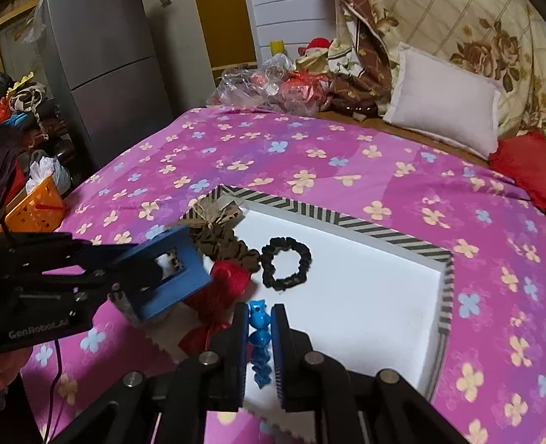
Prompt: The spot at pixel <418, 377> or the spot at pixel <365, 225>, farther from camera?
Response: The spot at pixel <365, 225>, it's more distant.

Prompt: Give me the direct distance from the spot at pixel <110, 398> to the spot at pixel <283, 242>. Use cm. No need to be exact.
Response: ~25 centimetres

Prompt: In three-dimensional space, how far apart are the spot at pixel <198, 174> and the spot at pixel <197, 78>, in cm? No need to be exact.
Response: I'd say 128 centimetres.

Prompt: Checking: how far is the spot at pixel <198, 174> from my camera right now, in cm? No need to be exact.
Response: 47 centimetres from the camera.

